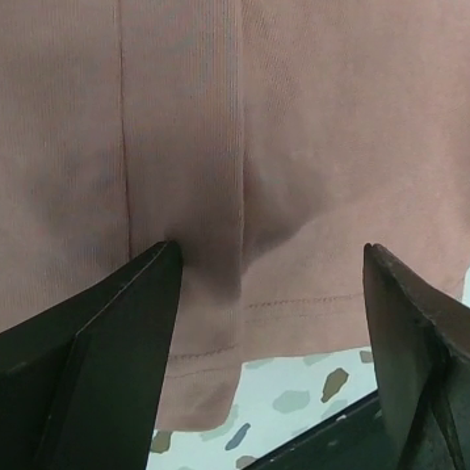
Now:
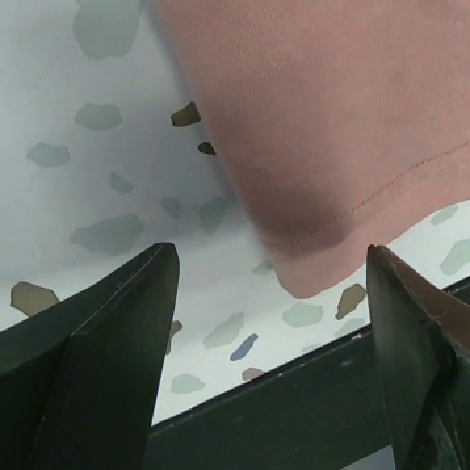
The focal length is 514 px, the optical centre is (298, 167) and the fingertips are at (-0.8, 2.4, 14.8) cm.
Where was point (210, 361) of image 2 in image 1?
[207, 453]
